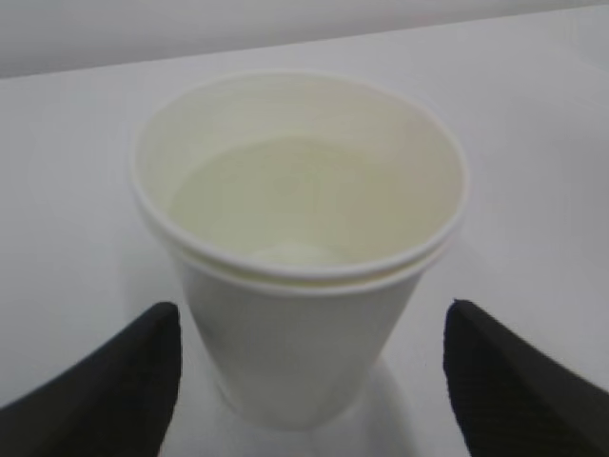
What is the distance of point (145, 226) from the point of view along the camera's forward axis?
21.7cm

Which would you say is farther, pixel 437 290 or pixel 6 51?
pixel 6 51

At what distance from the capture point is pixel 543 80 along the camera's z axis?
1.135 feet

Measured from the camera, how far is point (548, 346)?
18.2 cm

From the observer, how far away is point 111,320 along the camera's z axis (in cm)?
18.1

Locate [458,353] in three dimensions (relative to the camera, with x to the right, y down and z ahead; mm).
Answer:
(34, 31, 104)

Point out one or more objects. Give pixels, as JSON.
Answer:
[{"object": "water", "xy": [285, 206]}]

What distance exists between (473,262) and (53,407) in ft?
0.593

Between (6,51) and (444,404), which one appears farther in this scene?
(6,51)

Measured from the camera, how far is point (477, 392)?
0.094m

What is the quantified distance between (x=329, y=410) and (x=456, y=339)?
64 mm

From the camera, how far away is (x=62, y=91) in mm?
300

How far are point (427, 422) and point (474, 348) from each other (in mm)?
75

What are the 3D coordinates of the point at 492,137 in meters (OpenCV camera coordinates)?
(0.114, -0.046, 0.287)

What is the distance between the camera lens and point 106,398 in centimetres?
7.7

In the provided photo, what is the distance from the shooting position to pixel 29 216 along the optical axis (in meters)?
0.219

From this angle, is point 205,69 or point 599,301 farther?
point 205,69

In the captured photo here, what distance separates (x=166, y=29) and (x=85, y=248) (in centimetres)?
20.3
